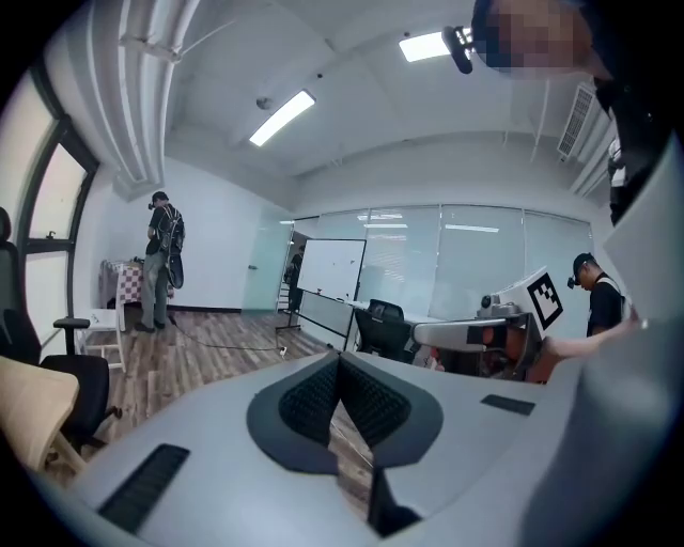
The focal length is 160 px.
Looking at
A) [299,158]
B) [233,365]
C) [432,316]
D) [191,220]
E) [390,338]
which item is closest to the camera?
[390,338]

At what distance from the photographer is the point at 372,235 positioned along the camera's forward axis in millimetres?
2350

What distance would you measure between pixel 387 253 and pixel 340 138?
2073 millimetres

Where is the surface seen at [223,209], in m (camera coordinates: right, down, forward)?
(-2.075, -1.162, 2.456)

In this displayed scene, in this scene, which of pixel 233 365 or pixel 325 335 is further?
pixel 325 335

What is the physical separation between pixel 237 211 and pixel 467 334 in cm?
347.9

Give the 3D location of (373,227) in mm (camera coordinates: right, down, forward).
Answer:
(533, -713, 2365)

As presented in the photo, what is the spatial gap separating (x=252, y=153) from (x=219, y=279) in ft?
8.544

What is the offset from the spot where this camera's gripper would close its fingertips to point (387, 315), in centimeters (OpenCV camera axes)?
(36.3, 26.5, 106.1)

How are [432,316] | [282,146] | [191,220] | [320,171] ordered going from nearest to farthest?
[432,316] < [191,220] < [282,146] < [320,171]

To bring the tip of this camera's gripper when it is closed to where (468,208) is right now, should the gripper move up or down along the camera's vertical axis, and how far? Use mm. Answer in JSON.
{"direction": "up", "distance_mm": 845}

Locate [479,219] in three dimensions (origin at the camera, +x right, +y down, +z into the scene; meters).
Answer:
(1.660, -0.641, 1.490)

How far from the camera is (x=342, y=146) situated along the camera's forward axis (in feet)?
7.849

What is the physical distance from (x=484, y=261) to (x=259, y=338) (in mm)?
3104

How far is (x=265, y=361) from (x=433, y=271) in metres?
2.252

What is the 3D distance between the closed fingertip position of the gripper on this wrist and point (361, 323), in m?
1.296

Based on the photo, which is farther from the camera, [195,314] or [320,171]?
[320,171]

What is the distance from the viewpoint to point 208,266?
2405mm

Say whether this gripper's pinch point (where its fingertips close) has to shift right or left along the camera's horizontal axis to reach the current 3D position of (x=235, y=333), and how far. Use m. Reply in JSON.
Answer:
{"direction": "left", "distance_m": 1.524}

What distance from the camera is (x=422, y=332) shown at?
16.1cm

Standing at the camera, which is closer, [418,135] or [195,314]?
[418,135]

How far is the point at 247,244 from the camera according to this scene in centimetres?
291.4

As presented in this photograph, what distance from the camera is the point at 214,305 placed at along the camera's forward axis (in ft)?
8.346

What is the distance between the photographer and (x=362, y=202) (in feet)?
8.153

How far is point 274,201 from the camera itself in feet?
10.511

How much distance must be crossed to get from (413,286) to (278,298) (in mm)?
2923

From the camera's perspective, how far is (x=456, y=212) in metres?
1.659
